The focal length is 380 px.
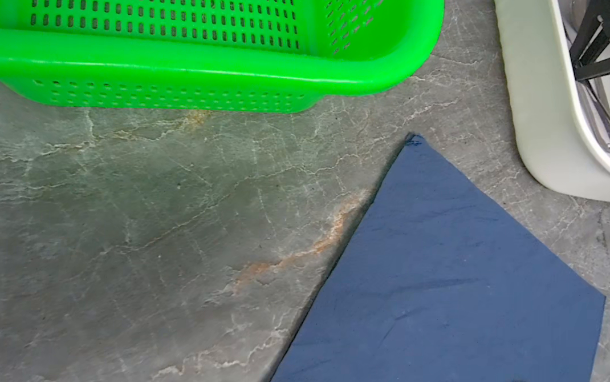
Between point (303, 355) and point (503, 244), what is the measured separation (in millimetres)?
174

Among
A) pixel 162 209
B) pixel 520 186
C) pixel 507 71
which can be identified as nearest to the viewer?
pixel 162 209

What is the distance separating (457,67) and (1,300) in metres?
0.352

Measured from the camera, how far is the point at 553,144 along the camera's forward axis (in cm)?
28.8

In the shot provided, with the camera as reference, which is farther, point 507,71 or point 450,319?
point 507,71

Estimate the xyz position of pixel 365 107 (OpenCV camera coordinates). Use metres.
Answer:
(0.046, -0.059, 0.292)

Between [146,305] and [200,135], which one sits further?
[200,135]

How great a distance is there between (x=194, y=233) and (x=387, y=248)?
127mm

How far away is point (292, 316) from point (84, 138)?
0.157m

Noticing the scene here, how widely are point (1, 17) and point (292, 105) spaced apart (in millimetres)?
174

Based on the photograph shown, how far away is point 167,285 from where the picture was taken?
0.706 ft

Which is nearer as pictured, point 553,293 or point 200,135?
point 200,135

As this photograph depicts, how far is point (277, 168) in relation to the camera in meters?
0.256

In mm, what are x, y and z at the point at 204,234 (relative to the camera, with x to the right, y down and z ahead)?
(-60, 24, 229)

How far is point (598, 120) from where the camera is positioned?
1.216ft

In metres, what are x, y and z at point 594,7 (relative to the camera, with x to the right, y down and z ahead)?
(0.236, -0.140, 0.315)

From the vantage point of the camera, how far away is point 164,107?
0.226 meters

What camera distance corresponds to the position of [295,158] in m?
0.262

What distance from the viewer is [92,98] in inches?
8.13

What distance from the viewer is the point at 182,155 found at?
0.780ft

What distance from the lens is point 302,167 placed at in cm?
26.2

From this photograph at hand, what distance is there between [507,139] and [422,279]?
14.9cm

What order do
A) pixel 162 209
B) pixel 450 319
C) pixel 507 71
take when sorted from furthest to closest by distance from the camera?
1. pixel 507 71
2. pixel 450 319
3. pixel 162 209
